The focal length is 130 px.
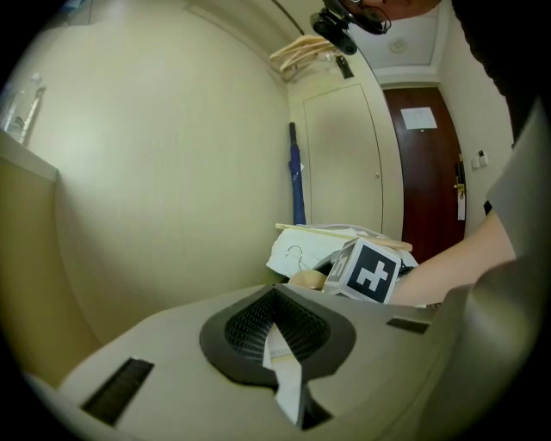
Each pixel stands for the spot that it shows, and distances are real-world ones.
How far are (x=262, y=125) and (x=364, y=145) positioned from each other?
1.598 ft

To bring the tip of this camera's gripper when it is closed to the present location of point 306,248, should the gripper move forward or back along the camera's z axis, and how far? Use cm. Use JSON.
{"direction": "forward", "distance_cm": 24.7}

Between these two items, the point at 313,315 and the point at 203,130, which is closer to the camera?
the point at 313,315

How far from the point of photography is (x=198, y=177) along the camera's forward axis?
316 millimetres

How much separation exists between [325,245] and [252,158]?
0.404 m

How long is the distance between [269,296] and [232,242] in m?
0.349

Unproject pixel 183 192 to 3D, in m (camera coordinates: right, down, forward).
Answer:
(-0.233, -0.066, 0.288)

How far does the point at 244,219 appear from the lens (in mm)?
454

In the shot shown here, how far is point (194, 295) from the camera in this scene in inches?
11.97

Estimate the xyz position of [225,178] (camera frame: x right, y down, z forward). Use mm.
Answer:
(-157, -125, 383)

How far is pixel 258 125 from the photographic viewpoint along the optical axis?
1.596 ft

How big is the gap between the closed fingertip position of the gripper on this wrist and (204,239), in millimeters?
308

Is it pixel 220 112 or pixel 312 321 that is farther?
pixel 220 112

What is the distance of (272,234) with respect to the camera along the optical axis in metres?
0.578

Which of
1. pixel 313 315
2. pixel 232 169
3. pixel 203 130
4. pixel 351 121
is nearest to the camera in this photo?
pixel 313 315

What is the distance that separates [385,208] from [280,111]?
0.742m

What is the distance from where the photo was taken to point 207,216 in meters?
0.344

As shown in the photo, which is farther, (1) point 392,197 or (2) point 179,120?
(1) point 392,197

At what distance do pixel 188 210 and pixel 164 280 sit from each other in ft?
0.621

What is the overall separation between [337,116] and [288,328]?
838mm

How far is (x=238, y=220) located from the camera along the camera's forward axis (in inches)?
17.01

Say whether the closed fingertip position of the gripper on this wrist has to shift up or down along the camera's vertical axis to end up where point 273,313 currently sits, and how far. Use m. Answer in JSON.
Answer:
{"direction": "down", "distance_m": 0.026}

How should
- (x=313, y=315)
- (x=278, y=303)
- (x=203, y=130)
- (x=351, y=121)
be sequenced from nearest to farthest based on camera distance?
(x=313, y=315), (x=278, y=303), (x=203, y=130), (x=351, y=121)

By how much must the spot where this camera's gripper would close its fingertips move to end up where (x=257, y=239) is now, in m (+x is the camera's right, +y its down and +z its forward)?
(-0.077, 0.028, 0.397)

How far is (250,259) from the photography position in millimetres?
475

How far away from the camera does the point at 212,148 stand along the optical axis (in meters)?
0.339

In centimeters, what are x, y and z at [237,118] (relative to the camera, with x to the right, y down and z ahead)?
(-13.9, -36.8, 39.8)
